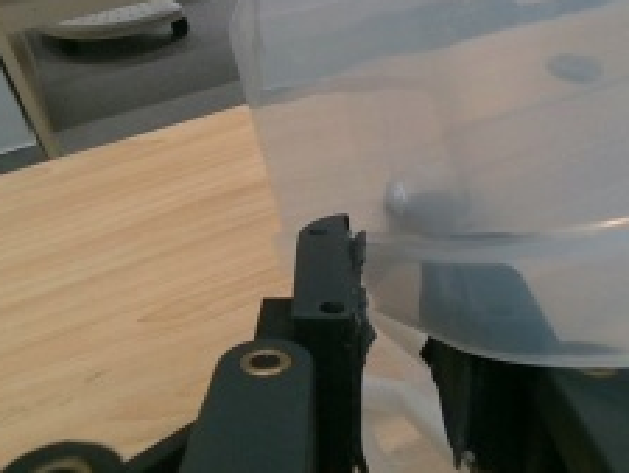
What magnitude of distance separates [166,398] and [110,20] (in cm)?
169.3

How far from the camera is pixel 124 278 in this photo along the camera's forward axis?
14.18 inches

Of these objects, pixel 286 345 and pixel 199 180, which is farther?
pixel 199 180

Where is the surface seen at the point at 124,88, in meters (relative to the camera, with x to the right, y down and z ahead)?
(-0.526, -0.411, 1.681)

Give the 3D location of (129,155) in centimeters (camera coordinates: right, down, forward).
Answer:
(-13.6, -6.0, 45.0)

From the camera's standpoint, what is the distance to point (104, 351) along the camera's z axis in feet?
1.060

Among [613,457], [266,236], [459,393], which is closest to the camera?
[613,457]

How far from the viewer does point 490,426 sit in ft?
0.265

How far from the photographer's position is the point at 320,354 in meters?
0.079

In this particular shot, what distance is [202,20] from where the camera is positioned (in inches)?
76.82

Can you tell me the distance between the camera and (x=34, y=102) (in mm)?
1359

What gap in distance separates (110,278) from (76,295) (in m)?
0.021

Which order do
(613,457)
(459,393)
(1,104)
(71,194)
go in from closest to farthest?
(613,457) < (459,393) < (71,194) < (1,104)

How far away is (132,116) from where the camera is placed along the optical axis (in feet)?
5.151

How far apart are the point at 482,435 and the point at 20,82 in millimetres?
1439

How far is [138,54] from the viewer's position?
5.934 feet

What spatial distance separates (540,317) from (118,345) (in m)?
0.288

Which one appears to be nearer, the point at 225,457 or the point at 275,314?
the point at 225,457

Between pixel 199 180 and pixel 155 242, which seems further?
pixel 199 180

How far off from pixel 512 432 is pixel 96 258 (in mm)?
333

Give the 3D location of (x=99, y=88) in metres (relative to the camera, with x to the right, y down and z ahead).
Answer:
(-0.598, -0.413, 1.689)

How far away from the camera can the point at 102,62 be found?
5.853 ft
